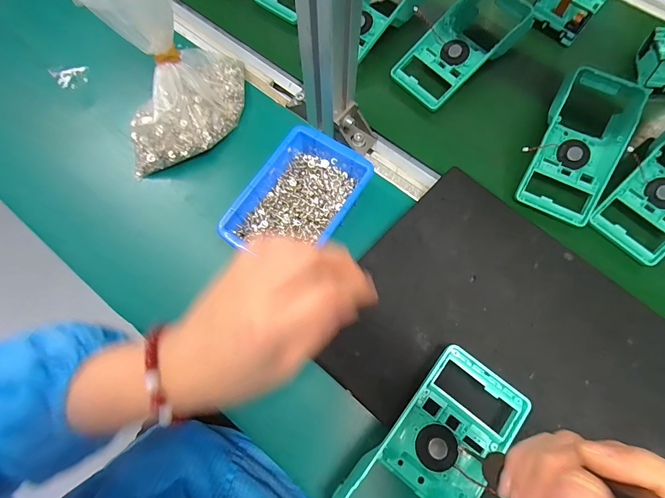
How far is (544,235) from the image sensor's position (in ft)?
1.16

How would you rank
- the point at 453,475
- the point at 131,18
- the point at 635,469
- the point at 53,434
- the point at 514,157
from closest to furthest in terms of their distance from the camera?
the point at 635,469, the point at 53,434, the point at 453,475, the point at 131,18, the point at 514,157

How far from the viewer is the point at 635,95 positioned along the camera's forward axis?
40.1 cm

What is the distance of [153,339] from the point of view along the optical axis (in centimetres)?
23.7

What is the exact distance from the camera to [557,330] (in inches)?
12.89

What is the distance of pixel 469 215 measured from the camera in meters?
0.36

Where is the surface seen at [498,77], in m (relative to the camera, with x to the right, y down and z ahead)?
(0.218, -0.224, 0.458)

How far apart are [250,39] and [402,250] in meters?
0.47

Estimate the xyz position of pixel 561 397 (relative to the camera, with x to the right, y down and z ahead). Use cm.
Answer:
(20.2, 13.1, 30.9)

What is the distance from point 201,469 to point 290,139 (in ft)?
1.14

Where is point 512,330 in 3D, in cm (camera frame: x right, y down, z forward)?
(16.9, 7.7, 32.8)

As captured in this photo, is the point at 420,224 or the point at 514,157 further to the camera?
the point at 514,157

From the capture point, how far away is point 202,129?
0.40 meters

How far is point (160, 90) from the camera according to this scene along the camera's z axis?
36.3 centimetres

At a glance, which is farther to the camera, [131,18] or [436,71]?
[436,71]

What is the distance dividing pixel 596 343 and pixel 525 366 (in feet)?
0.23

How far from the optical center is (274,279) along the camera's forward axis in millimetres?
221

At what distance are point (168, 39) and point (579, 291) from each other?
47.5 centimetres

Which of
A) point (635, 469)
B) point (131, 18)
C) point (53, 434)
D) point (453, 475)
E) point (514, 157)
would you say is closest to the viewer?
point (635, 469)

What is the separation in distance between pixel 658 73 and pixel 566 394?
42.4 cm

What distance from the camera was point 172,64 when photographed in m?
0.37

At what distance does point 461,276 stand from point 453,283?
1.1 centimetres
